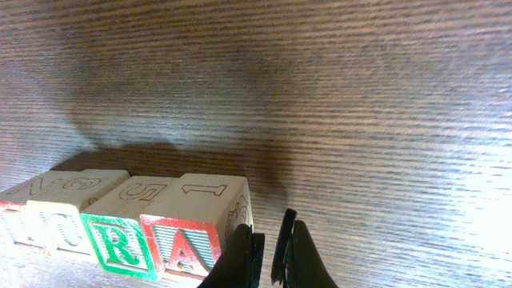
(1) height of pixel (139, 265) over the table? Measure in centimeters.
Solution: Approximately 3.0 cm
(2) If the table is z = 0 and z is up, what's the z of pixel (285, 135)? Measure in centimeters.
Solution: Approximately 0.0 cm
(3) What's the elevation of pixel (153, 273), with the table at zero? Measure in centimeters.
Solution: Approximately 3.0 cm
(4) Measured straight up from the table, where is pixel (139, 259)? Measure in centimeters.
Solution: Approximately 3.0 cm
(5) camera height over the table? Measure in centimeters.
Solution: Approximately 8.9 cm
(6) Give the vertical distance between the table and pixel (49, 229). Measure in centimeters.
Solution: Approximately 3.0 cm
